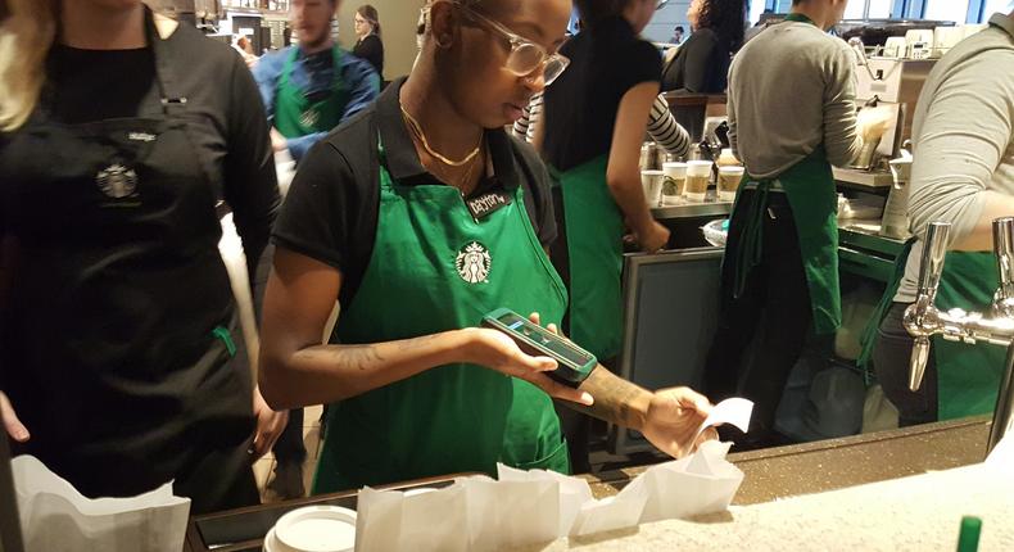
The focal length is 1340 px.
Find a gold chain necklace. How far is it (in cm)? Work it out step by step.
Location: (434, 152)
Edges: (402, 113), (467, 162)
Size in the image = √((467 - 402)² + (162 - 113)²) = 81 px
Physical size ≈ 11.9 cm
Depth = focal length × physical size / size in the image = 1340 × 11.9 / 81 = 196.9 cm
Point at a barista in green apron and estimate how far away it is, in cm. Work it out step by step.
Location: (782, 216)
Edges: (755, 443), (805, 4)
Size in the image = √((805 - 755)² + (443 - 4)²) = 442 px
Physical size ≈ 125.7 cm
Depth = focal length × physical size / size in the image = 1340 × 125.7 / 442 = 381.1 cm
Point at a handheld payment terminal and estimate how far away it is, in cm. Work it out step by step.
Location: (544, 345)
Edges: (490, 312), (591, 372)
Size in the image = √((591 - 490)² + (372 - 312)²) = 117 px
Physical size ≈ 16.1 cm
Depth = focal length × physical size / size in the image = 1340 × 16.1 / 117 = 184.4 cm
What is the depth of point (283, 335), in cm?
187.8
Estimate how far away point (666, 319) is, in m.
4.244
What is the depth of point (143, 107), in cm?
199.6
